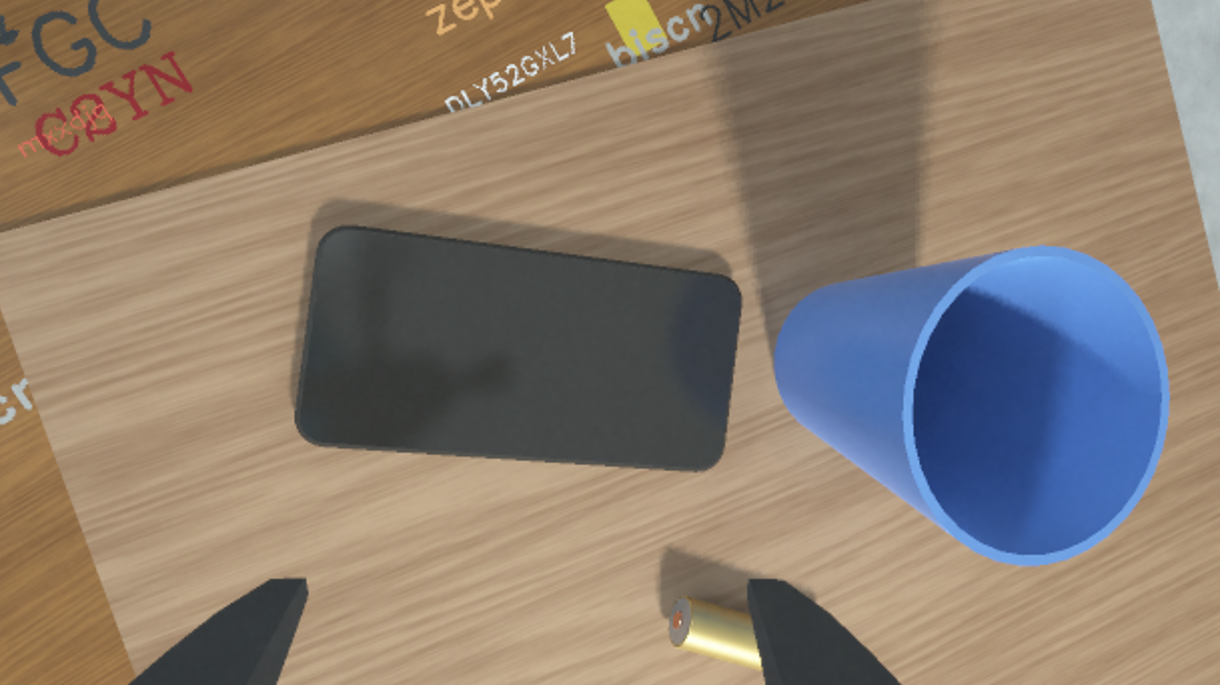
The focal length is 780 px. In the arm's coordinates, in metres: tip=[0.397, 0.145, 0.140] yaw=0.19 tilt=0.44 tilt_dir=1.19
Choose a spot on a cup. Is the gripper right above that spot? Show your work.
Cup: pixel (990, 395)
Where the gripper would land: (455, 416)
Error right in the picture ≈ 0.192 m
Error up in the picture ≈ 0.004 m
Picture right, in the arm's axes = (cos(yaw), sin(yaw)) = (cos(0.19), sin(0.19)) = (0.982, 0.189)
Picture up, in the arm's axes = (-sin(yaw), cos(yaw)) = (-0.189, 0.982)
Move = error right · picture right + error up · picture up = 0.192 · (0.982, 0.189) + 0.004 · (-0.189, 0.982) = (0.188, 0.040) m
Target = tip + move = (0.397, 0.145) + (0.188, 0.040) = (0.585, 0.185) m
Distance to move = √(0.188² + 0.040²) = 0.192 m
Lined up (within 0.02 m)? 0.192 ≥ 0.02, so no
